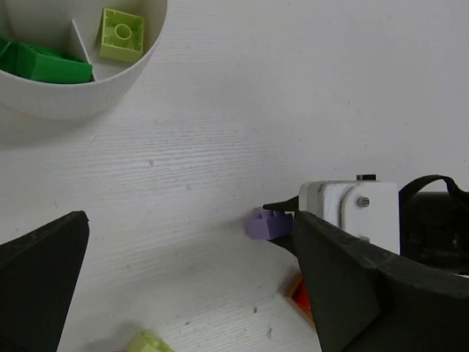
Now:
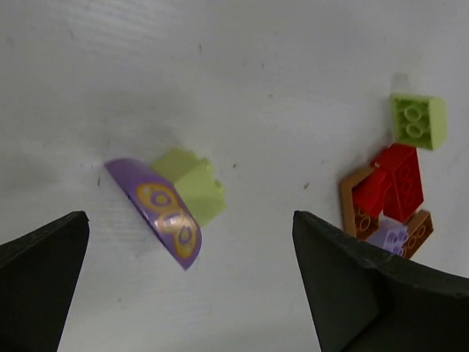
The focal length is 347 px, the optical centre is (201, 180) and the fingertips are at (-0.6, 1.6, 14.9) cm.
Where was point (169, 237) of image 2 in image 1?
out of view
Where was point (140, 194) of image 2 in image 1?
out of view
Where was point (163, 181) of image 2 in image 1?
out of view
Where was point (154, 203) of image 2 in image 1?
out of view
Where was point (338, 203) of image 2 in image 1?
[293, 309]
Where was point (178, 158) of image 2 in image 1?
[138, 340]
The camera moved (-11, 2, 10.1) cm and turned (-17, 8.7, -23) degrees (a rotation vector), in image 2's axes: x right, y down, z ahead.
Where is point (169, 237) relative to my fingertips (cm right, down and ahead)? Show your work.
Match in image 1: out of view, so can't triangulate
Estimated depth: about 17.0 cm
Right of the camera = (x - centre x) * depth / focal length = (169 - 201) * 17.0 / 347 = -1.6 cm
Down from the camera = (y - centre y) * depth / focal length = (237 - 180) * 17.0 / 347 = 2.8 cm
Offset = (right, down, depth) - fingertips = (-1.6, 2.8, 17.0) - (-0.6, 1.6, 14.9) = (-1.0, 1.2, 2.1) cm
Between the fingers? no
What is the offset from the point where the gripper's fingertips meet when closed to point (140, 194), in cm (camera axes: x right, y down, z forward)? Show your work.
Match in image 1: out of view, so can't triangulate
Estimated depth: about 15.8 cm
Right of the camera = (x - centre x) * depth / focal length = (140 - 201) * 15.8 / 347 = -2.8 cm
Down from the camera = (y - centre y) * depth / focal length = (194 - 180) * 15.8 / 347 = 0.6 cm
Offset = (right, down, depth) - fingertips = (-2.8, 0.6, 15.8) - (-0.6, 1.6, 14.9) = (-2.2, -1.0, 0.9) cm
Between the fingers? maybe
